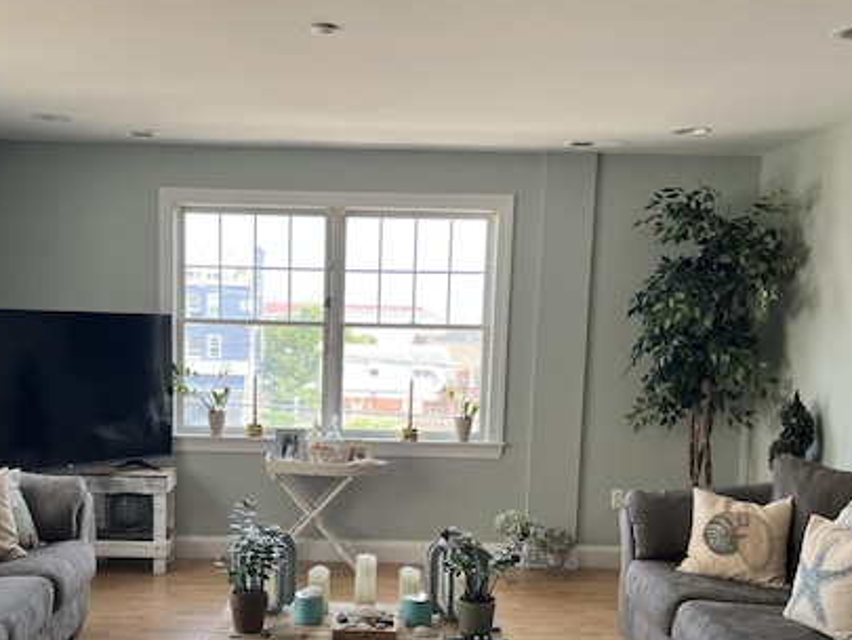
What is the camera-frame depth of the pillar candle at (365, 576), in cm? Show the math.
Opposite edges: (366, 553), (364, 605)
Real size across the line of sight ≈ 18.0 cm
Apparent size = √((366 - 364)² + (605 - 553)²) = 52 px
Focal length ≈ 1000 px
Depth = focal length · real size / apparent size = 1000 · 18.0 / 52 = 346.2 cm
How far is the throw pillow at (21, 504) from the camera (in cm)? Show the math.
Opposite edges: (10, 469), (31, 549)
Real size across the line of sight ≈ 34.2 cm
Apparent size = √((31 - 10)² + (549 - 469)²) = 83 px
Depth = focal length · real size / apparent size = 1000 · 34.2 / 83 = 412.0 cm
